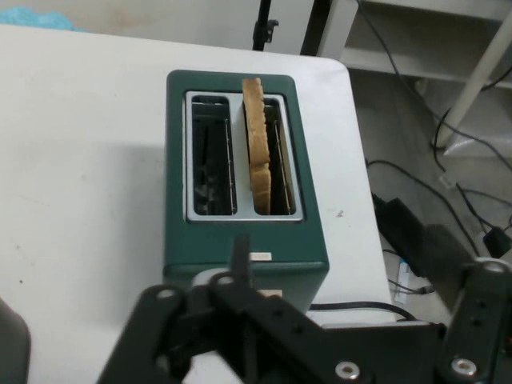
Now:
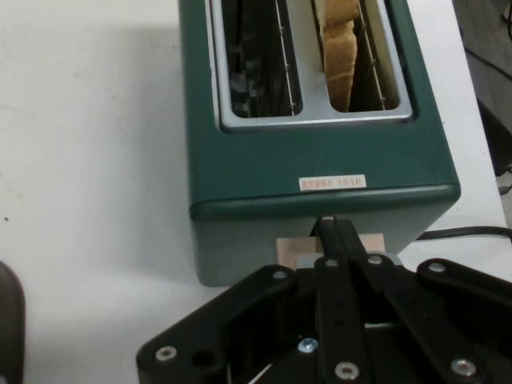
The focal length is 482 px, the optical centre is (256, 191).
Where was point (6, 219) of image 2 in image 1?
[20, 281]
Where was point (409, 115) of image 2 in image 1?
[300, 219]
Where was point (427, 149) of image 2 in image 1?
[310, 239]
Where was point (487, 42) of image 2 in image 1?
[417, 163]
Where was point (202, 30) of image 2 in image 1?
[179, 160]
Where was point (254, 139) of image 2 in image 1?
[206, 228]
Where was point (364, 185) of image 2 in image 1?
[270, 259]
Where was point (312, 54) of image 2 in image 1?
[245, 179]
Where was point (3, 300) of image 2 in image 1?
[18, 338]
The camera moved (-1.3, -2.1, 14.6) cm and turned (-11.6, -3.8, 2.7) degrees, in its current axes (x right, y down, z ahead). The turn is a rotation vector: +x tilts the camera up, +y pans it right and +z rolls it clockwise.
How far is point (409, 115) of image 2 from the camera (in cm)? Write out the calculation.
In image 1: (300, 219)
Lens distortion: small
Corrected for the turn = (300, 219) rotated by (11.6, 3.8, -2.7) degrees = (332, 118)
Shift in x = 332 - 409 = -77 px
Pixels from centre = 332 - 256 = 76 px
Depth = (focal length * move right - pixels from centre * move ahead) / shift = (482 * (-1.3) - 76 * 14.6) / (-77) = (-626.6 - 1109.6) / (-77) = -1736.2 / (-77) = 22.5 cm
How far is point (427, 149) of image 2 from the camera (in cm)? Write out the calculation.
In image 1: (310, 239)
Lens distortion: small
Corrected for the turn = (310, 239) rotated by (11.6, 3.8, -2.7) degrees = (343, 138)
Shift in x = 343 - 427 = -84 px
Pixels from centre = 343 - 256 = 87 px
Depth = (focal length * move right - pixels from centre * move ahead) / shift = (482 * (-1.3) - 87 * 14.6) / (-84) = (-626.6 - 1270.2) / (-84) = -1896.8 / (-84) = 22.6 cm
